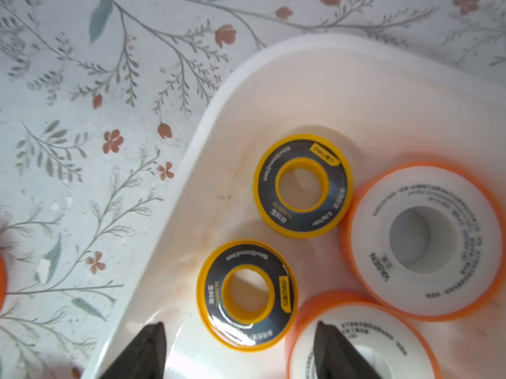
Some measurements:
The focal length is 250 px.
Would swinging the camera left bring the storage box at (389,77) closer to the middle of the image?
No.
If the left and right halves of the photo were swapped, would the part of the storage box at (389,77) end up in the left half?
Yes.
